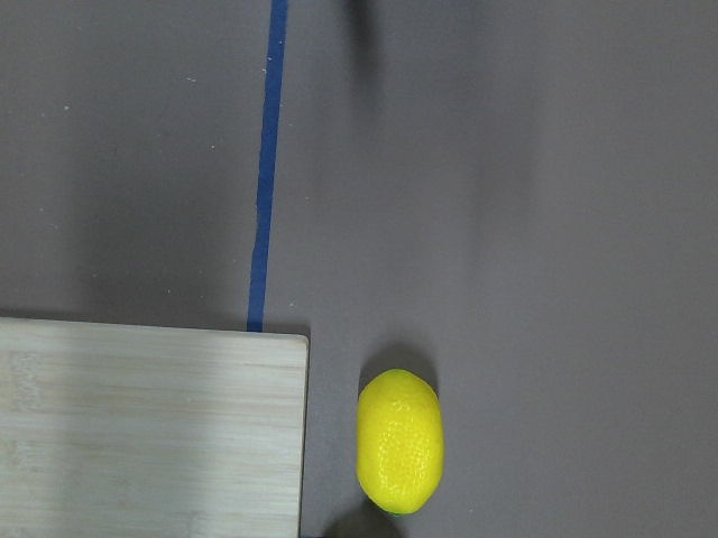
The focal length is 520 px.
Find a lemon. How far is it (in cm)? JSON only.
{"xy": [399, 432], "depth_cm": 29.4}
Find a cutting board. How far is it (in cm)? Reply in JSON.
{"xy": [140, 432], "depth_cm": 32.0}
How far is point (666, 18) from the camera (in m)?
0.321
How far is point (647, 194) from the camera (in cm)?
33.0
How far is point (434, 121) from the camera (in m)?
0.322
